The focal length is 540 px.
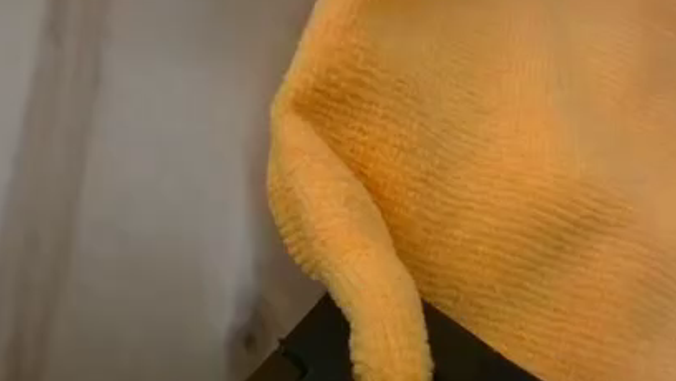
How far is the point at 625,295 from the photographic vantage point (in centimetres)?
10.5

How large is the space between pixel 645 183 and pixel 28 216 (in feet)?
0.395

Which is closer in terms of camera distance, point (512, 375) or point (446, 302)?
point (512, 375)

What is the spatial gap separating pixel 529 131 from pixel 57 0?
9.3cm

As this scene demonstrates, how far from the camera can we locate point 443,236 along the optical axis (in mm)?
97

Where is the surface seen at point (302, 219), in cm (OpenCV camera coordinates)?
(-0.6, 0.5, 8.8)

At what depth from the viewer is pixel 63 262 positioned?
0.294 ft

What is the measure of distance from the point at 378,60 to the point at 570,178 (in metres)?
0.044

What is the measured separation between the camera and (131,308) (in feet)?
0.300

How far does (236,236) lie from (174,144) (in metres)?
0.020

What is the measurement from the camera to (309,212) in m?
0.087

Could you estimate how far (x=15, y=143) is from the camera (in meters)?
0.091

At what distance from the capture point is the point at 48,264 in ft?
0.292

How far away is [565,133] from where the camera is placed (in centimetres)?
11.1

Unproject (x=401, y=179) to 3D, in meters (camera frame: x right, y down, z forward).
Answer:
(0.011, -0.002, 0.098)

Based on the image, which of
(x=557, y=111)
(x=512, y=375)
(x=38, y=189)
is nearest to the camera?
(x=512, y=375)

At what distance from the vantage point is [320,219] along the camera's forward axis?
0.086 metres

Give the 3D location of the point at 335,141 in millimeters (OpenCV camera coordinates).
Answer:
(-1, -9, 97)

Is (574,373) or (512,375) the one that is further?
(574,373)

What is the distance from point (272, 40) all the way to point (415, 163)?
0.038 metres

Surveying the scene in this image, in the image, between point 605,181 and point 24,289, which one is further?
point 605,181

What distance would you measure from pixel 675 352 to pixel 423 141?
2.58 inches

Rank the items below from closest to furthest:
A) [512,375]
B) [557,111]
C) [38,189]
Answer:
1. [512,375]
2. [38,189]
3. [557,111]
